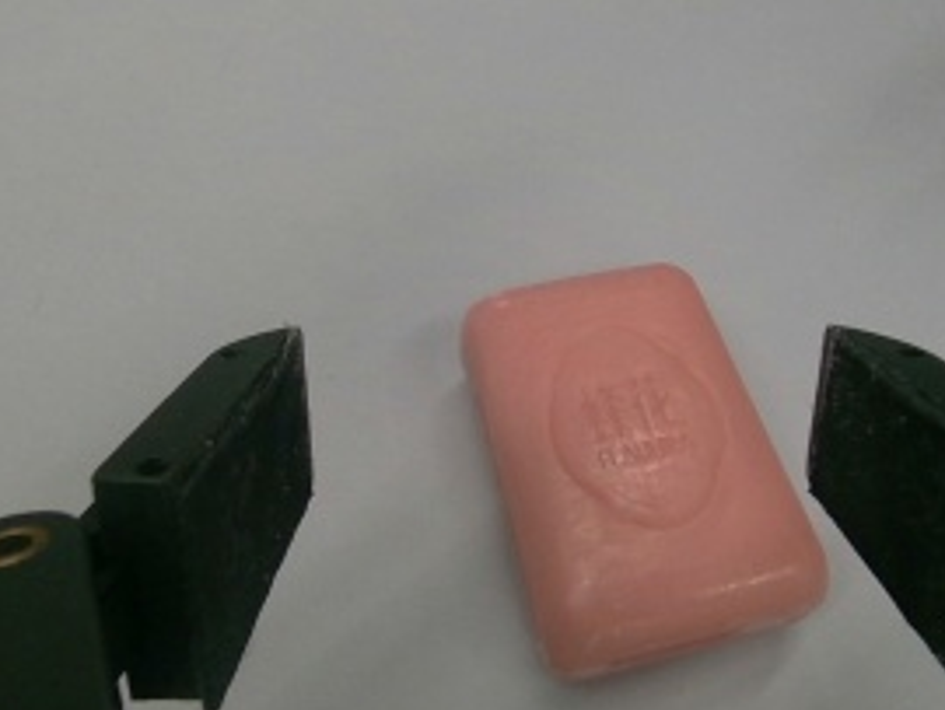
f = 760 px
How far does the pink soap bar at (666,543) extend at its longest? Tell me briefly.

Looks like 74 millimetres.

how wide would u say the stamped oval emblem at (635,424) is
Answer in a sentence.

My estimate is 38 millimetres.

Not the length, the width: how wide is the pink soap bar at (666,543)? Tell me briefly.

Probably around 51 millimetres.

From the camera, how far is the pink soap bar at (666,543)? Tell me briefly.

Roughly 132 millimetres.

